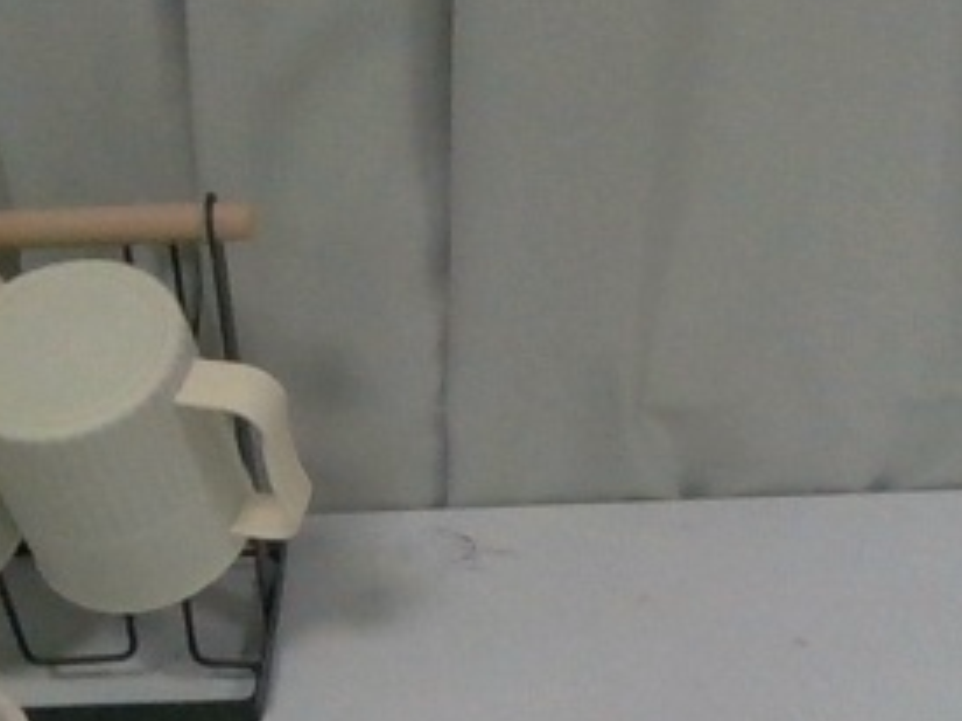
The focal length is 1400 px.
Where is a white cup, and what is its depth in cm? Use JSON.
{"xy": [89, 397], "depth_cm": 41.5}
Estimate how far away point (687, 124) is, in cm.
51.8
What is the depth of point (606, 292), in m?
0.56
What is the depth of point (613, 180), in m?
0.53
